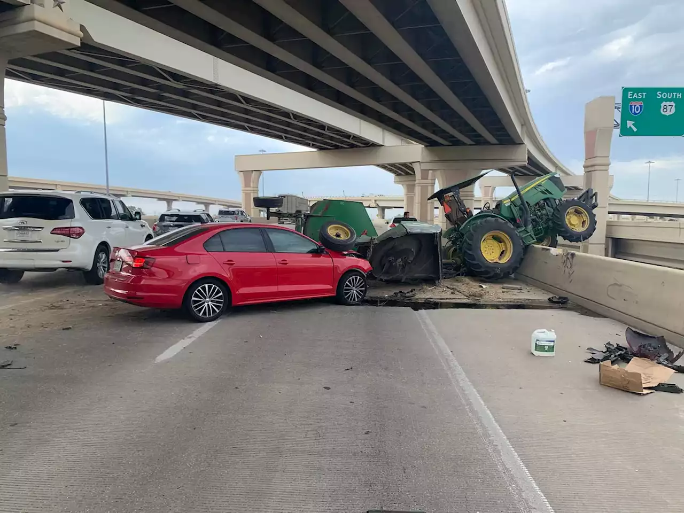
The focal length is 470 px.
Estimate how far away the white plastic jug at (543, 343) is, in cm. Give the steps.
Endpoints: (543, 329), (543, 356)
Actual span ≈ 33.7 cm
Span in the image = 356 - 329 = 27 px
Depth = focal length · actual span / span in the image = 470 · 33.7 / 27 = 586.6 cm
